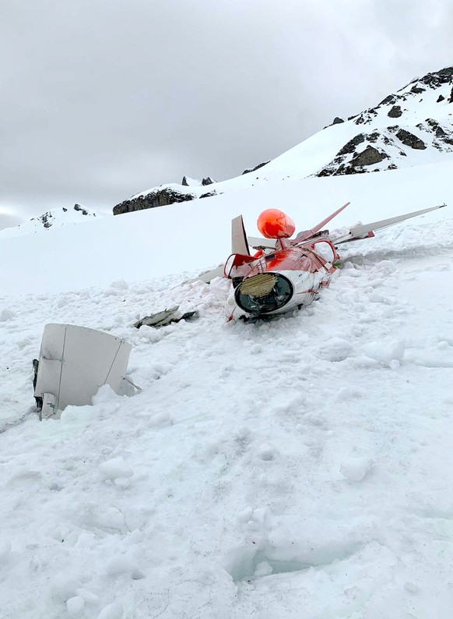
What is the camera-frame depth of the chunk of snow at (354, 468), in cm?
234.0
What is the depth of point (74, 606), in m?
1.635
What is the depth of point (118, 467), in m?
2.500
